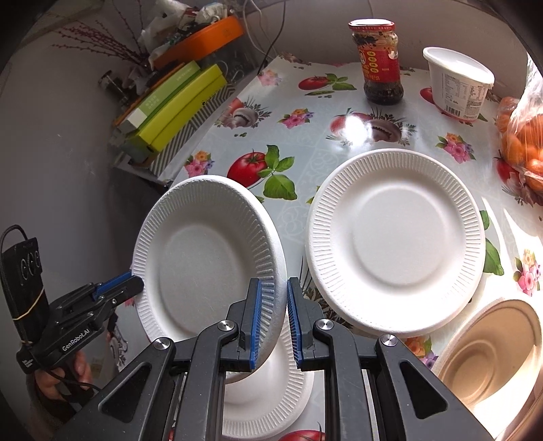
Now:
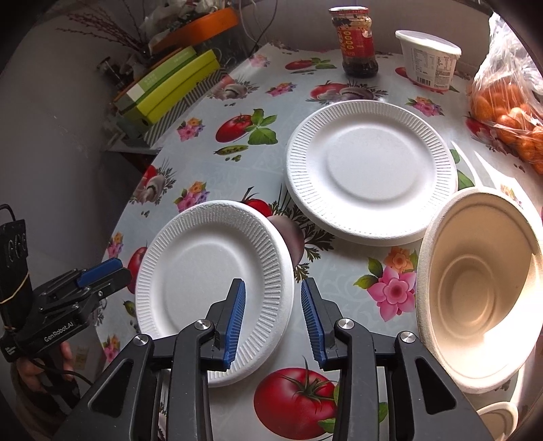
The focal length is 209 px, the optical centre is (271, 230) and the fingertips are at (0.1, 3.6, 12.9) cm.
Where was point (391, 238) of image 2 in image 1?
[410, 331]
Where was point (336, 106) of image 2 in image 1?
[364, 159]
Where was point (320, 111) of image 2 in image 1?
[347, 163]
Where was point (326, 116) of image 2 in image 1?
[353, 172]
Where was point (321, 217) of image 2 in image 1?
[344, 308]
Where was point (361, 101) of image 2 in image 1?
[391, 151]
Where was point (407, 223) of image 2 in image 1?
[428, 313]
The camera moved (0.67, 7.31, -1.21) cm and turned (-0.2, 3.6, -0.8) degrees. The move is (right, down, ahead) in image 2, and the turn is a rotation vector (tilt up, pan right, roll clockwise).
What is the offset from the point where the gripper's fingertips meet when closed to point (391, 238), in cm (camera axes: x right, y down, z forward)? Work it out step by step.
Match in image 1: (410, 331)
Lens distortion: too large to triangulate
Estimated depth ≈ 13.9 cm
Right of the camera ≈ 9.1 cm
Down from the camera ≈ 0.6 cm
From the fingertips = (right, down, depth) − fingertips = (9.1, 0.6, 13.9) − (0.1, 3.6, 12.9) = (9.0, -3.0, 1.0) cm
Between the fingers? no
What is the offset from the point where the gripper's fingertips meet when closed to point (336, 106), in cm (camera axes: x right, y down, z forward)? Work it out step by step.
Match in image 1: (364, 159)
Lens distortion: too large to triangulate
Estimated depth ≈ 20.4 cm
Right of the camera ≈ 7.6 cm
Down from the camera ≈ -14.4 cm
From the fingertips = (right, down, depth) − fingertips = (7.6, -14.4, 20.4) − (0.1, 3.6, 12.9) = (7.5, -18.0, 7.5) cm
Between the fingers? no
